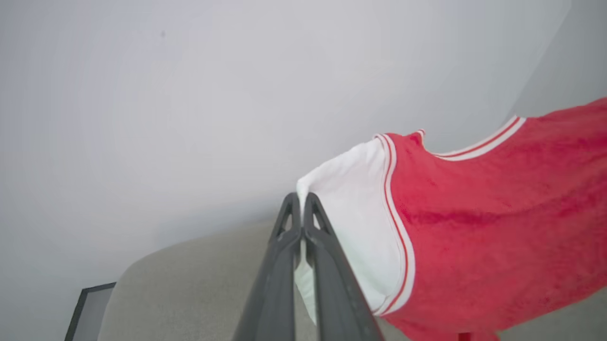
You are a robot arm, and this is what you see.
### Of the surface at x=452, y=77 and the surface at x=274, y=35, which one is farther from the camera?
surface at x=452, y=77

### From this vantage point, how far off is the surface at x=464, y=123? Measure in inches. Leave out the unit.
23.2

### For this image, determine the depth of the surface at x=317, y=118. Measure in inches. Leave out the unit.
19.3

### depth of the surface at x=59, y=68
Measure in inches. Leave out the unit.
13.1

### Give me the range from the camera to the surface at x=458, y=31. Measure in inches. Leave out the unit.
16.4

